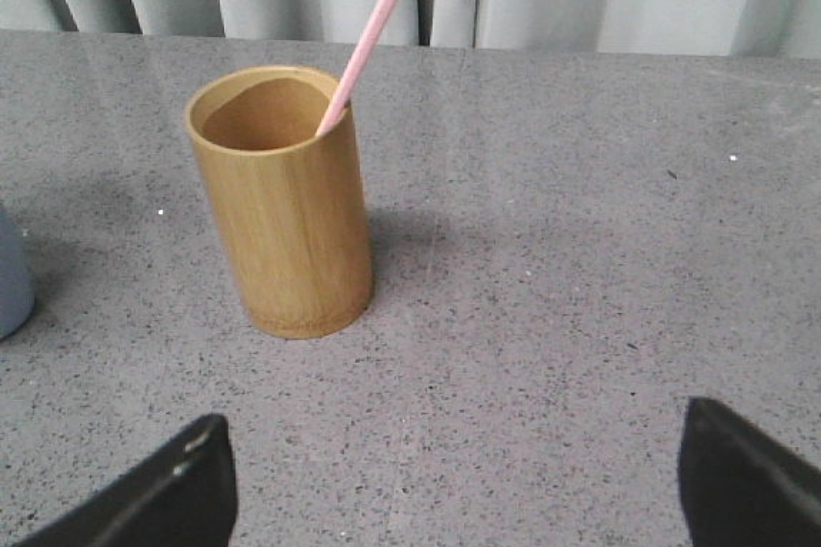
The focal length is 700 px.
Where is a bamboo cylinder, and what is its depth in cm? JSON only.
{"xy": [283, 186], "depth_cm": 32.0}
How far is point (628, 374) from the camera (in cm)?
38.0
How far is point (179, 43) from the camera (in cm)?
65.2
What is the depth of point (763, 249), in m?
0.453
